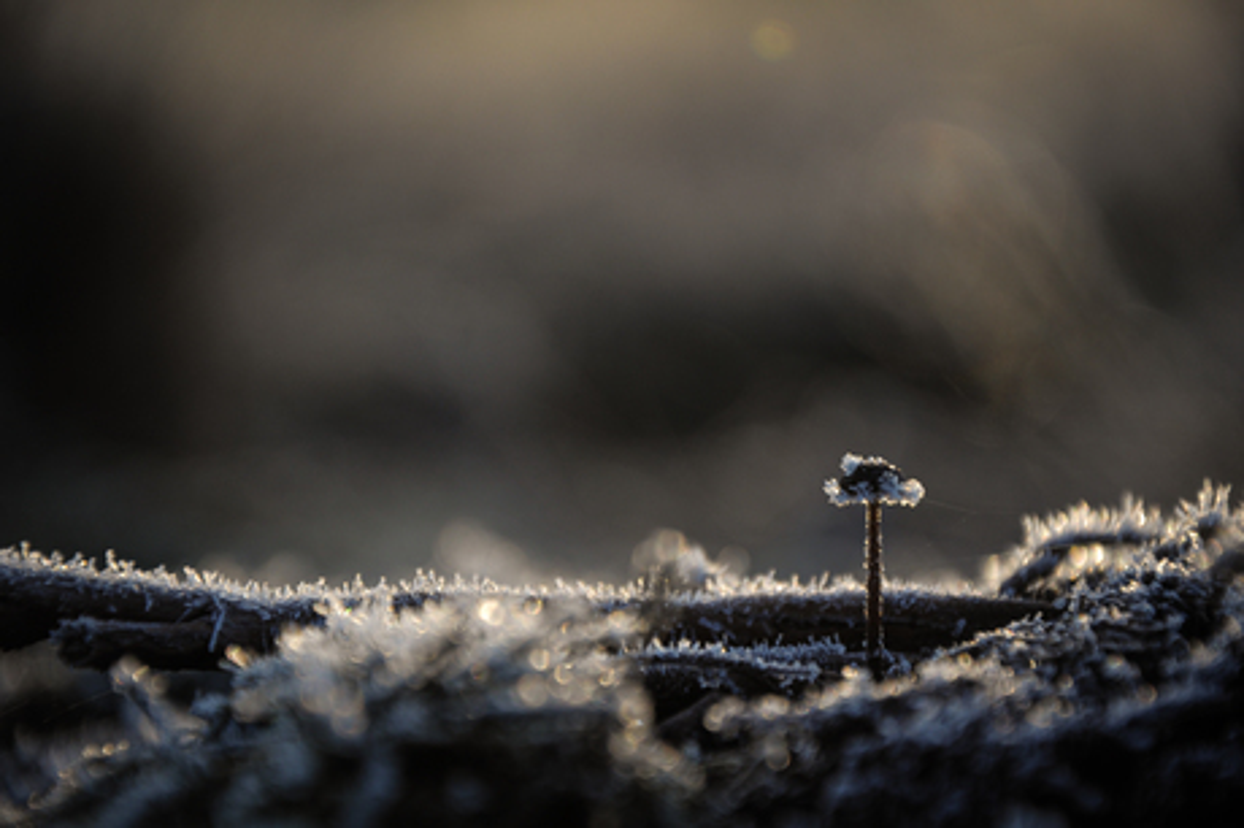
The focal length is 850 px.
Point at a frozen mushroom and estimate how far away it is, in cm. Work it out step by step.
Pixel: (872, 496)
Edge pixels: (872, 458), (877, 677)
Span in the image = √((877 - 872)² + (677 - 458)²) = 219 px
Actual span ≈ 2.7 cm
Distance from the camera = focal length × actual span / span in the image = 850 × 2.7 / 219 = 10.5 cm
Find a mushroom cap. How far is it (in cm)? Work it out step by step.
Pixel: (872, 483)
Edge pixels: (828, 480), (923, 488)
Span in the image = √((923 - 828)² + (488 - 480)²) = 95 px
Actual span ≈ 1.2 cm
Distance from the camera = focal length × actual span / span in the image = 850 × 1.2 / 95 = 10.7 cm
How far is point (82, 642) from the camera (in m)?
0.097
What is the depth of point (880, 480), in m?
0.105
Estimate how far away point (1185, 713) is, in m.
0.060
